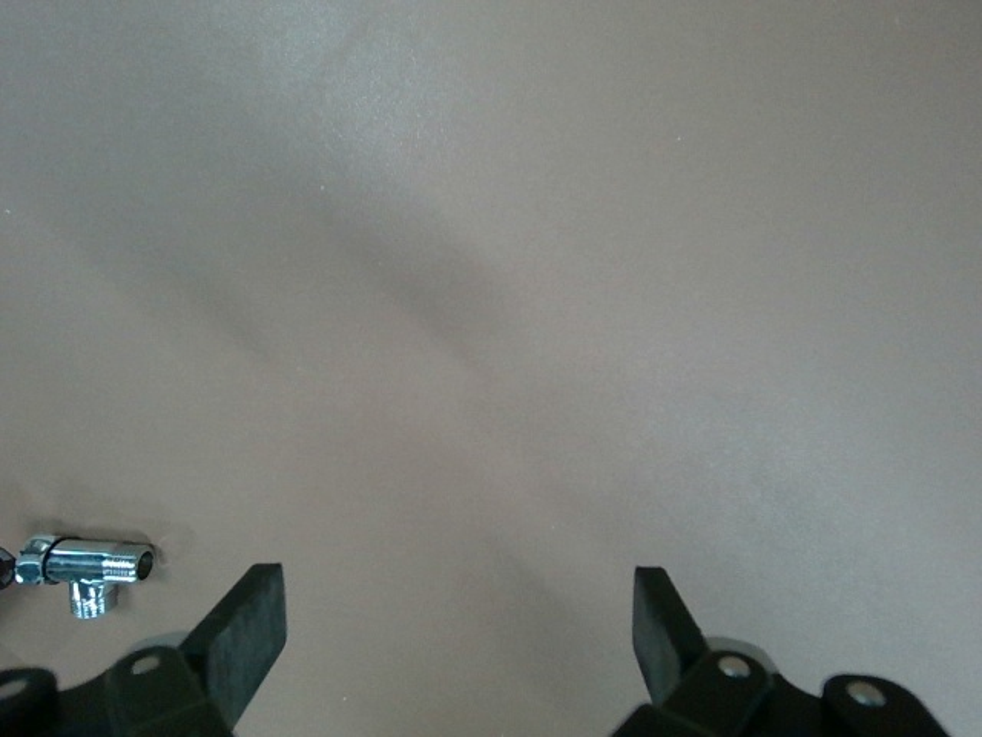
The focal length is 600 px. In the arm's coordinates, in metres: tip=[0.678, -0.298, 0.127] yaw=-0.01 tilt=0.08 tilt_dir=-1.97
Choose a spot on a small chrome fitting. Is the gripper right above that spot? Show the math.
Small chrome fitting: at (86, 561)
Spot straight below the gripper: (482, 460)
Gap right in the image ≈ -0.198 m
Gap up in the image ≈ -0.046 m
Image right, in the arm's axes = (cos(yaw), sin(yaw)) = (cos(-0.01), sin(-0.01)) = (1.000, -0.010)
Image up, in the arm's axes = (-sin(yaw), cos(yaw)) = (0.010, 1.000)
Move = gap right · image right + gap up · image up = -0.198 · (1.000, -0.010) + (-0.046) · (0.010, 1.000) = (-0.198, -0.044) m
New position = tip + move = (0.678, -0.298) + (-0.198, -0.044) = (0.480, -0.342) m
Distance to move = √((-0.198)² + (-0.044)²) = 0.203 m
Lined up (within 0.02 m)? 0.203 ≥ 0.02, so no
